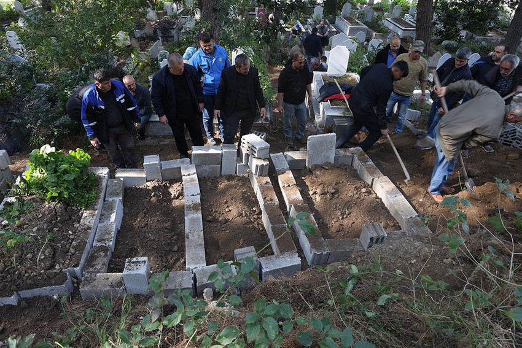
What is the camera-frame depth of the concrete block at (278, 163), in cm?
527.0
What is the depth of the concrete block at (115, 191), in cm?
471.9
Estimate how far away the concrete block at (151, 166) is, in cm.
503.5
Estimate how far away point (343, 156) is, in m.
5.645
